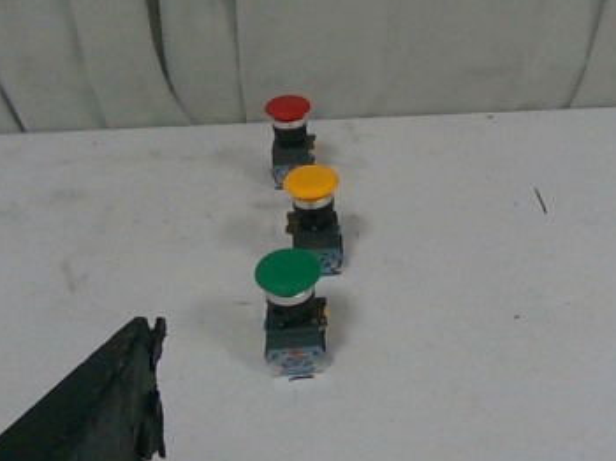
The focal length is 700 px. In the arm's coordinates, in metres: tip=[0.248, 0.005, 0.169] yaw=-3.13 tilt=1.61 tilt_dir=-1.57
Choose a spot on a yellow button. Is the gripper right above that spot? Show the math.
Yellow button: at (314, 182)
Spot straight below the gripper: below the image
Error right in the image ≈ -0.044 m
Error up in the image ≈ 0.342 m
Image right, in the arm's axes = (cos(yaw), sin(yaw)) = (cos(-3.13), sin(-3.13)) = (-1.000, -0.012)
Image up, in the arm's axes = (-sin(yaw), cos(yaw)) = (0.012, -1.000)
Move = error right * image right + error up * image up = -0.044 * (-1.000, -0.012) + 0.342 * (0.012, -1.000) = (0.048, -0.341) m
Target = tip + move = (0.248, 0.005) + (0.048, -0.341) = (0.296, -0.336) m
Distance to move = sqrt(0.048^2 + (-0.341)^2) = 0.344 m
Lined up (within 0.02 m)? 0.344 >= 0.02, so no
